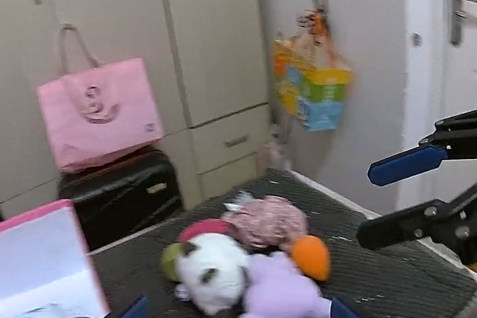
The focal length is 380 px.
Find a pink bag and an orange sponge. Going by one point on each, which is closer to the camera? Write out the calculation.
Pink bag: at (99, 115), depth ~ 98.2 cm
Orange sponge: at (308, 252), depth ~ 41.3 cm
Comparison: 41.3 < 98.2
Answer: orange sponge
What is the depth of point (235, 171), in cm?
147.4
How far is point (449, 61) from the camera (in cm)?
81.5
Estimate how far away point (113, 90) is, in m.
0.99
